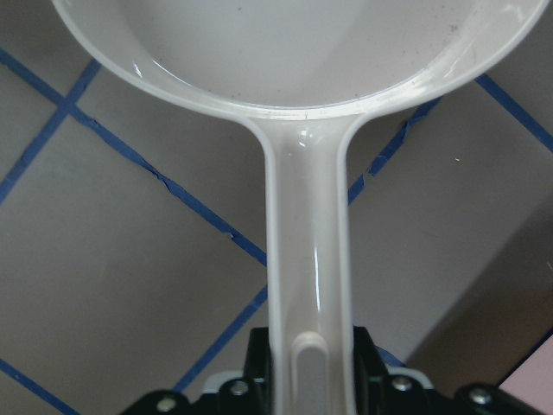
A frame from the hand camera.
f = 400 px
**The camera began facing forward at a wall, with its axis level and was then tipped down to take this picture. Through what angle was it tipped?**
80°

